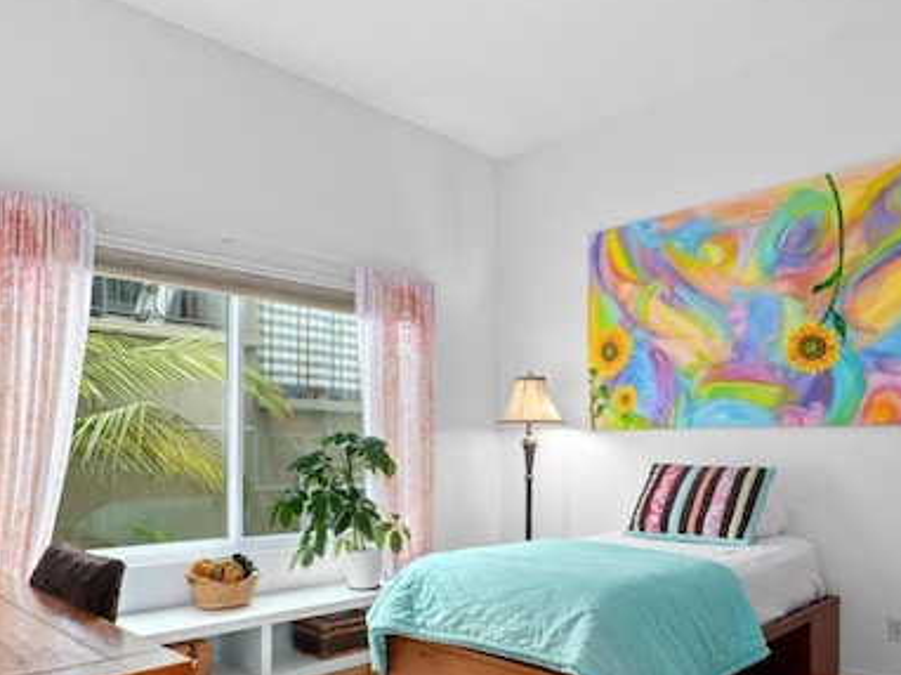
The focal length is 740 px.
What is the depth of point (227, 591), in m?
3.148
